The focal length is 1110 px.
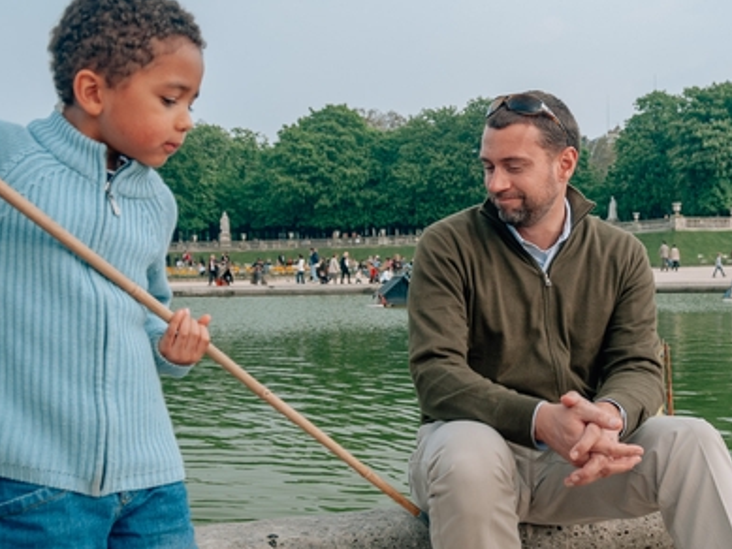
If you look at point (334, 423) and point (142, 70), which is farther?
point (334, 423)

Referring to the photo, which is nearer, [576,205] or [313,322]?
[576,205]

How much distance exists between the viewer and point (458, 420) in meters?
2.88

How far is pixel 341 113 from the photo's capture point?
7912 cm

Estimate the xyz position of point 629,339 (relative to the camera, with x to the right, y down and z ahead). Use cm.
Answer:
(75, 19, 311)

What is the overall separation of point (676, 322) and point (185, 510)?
1895 centimetres

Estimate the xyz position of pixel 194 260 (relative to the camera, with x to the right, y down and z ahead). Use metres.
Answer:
(-10.60, -0.87, 71.16)

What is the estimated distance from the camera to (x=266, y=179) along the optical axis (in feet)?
258

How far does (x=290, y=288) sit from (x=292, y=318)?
589 inches

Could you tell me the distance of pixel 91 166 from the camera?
2.21 metres

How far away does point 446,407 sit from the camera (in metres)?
2.90

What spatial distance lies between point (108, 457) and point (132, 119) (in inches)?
25.5

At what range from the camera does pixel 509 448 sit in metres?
2.90

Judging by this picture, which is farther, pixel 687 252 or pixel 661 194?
pixel 661 194

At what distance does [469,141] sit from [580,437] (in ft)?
241

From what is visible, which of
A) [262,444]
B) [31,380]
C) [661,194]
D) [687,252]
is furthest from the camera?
[661,194]

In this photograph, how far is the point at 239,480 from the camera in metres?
7.84

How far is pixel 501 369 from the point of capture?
3.06 meters

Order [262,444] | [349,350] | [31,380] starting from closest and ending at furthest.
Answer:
1. [31,380]
2. [262,444]
3. [349,350]

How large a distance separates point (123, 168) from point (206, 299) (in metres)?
34.8

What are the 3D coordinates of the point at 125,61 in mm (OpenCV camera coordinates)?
(-454, -407, 2187)

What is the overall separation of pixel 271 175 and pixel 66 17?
7558 centimetres

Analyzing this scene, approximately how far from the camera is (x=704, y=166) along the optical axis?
65.1 meters
